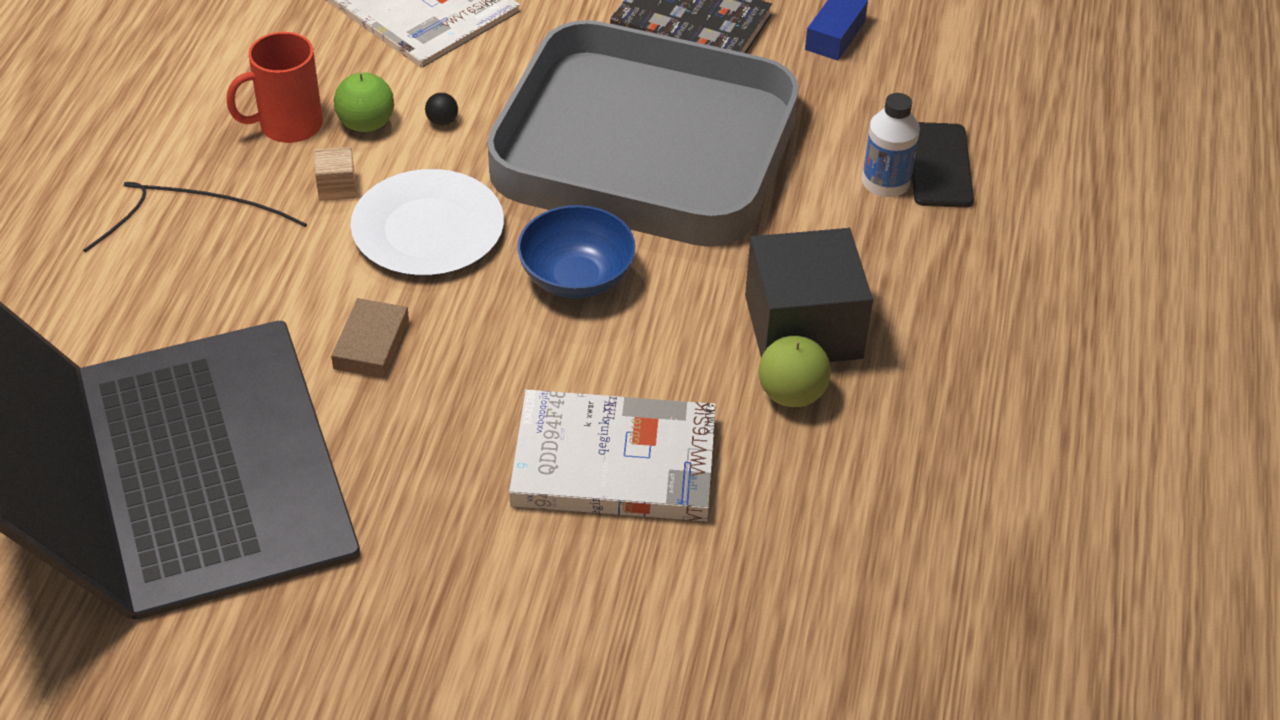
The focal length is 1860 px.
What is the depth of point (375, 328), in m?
1.972
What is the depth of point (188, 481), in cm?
184.1
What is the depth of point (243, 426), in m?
1.891
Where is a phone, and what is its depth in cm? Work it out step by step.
Position in the image: (942, 166)
Edge pixels: (914, 165), (969, 165)
Size in the image = 969 - 914 = 55 px
Actual size ~ 6.5 cm
Distance from the camera = focal length * actual size / size in the image = 1860 * 6.5 / 55 = 219.8 cm
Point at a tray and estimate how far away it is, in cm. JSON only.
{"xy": [645, 131], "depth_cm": 222.1}
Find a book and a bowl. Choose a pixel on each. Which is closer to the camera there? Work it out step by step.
Book: at (698, 20), depth ~ 234.1 cm
Bowl: at (576, 250), depth ~ 208.1 cm
Compare the depths: 208.1 < 234.1
Answer: bowl
